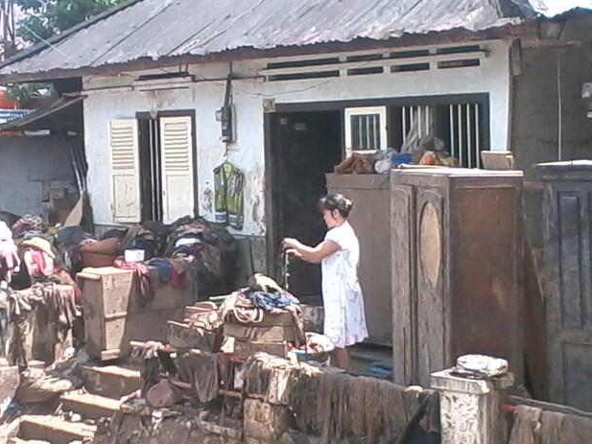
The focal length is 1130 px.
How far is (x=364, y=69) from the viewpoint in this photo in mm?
11044

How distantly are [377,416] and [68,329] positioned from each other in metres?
4.82

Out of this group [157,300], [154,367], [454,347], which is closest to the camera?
[454,347]

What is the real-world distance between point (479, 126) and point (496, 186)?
293 cm

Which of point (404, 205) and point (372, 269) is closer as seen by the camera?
point (404, 205)

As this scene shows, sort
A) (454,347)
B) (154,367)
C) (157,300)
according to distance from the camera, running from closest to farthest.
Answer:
(454,347) → (154,367) → (157,300)

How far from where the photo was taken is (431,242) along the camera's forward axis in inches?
304

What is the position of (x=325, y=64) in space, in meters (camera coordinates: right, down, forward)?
(0.29, -1.57, 11.33)

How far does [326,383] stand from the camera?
7934mm

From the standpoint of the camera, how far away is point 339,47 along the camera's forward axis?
33.5 feet

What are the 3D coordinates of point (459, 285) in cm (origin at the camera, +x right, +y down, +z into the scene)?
(107, 42, 759)

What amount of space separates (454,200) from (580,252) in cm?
95

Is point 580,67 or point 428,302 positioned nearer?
point 428,302

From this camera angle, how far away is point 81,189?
16.1 metres

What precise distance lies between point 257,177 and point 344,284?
3451 millimetres

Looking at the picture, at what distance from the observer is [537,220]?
10.3 m

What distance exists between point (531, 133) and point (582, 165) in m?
3.20

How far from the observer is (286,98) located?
1171cm

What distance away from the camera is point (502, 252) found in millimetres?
7584

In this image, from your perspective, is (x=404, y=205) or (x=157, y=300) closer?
(x=404, y=205)

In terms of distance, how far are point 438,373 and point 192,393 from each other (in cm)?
258

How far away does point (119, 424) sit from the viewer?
369 inches

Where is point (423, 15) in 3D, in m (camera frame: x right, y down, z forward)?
(1.09, -1.78, 9.90)
